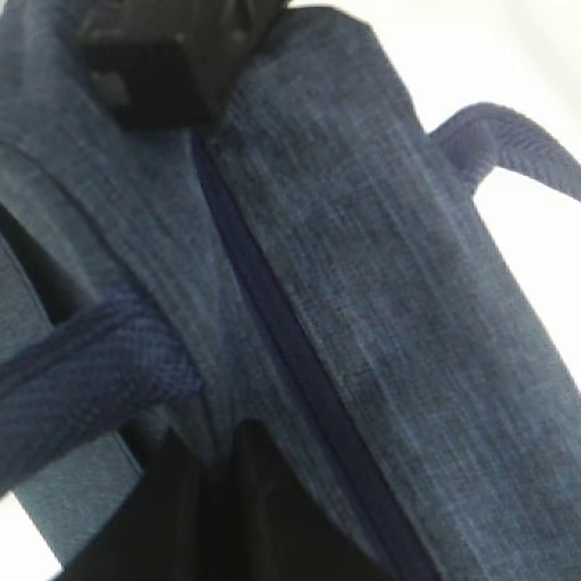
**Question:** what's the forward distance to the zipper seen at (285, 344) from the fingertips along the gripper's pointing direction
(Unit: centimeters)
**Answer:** Approximately 1.1 centimeters.

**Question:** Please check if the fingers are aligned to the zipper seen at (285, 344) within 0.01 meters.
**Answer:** No.

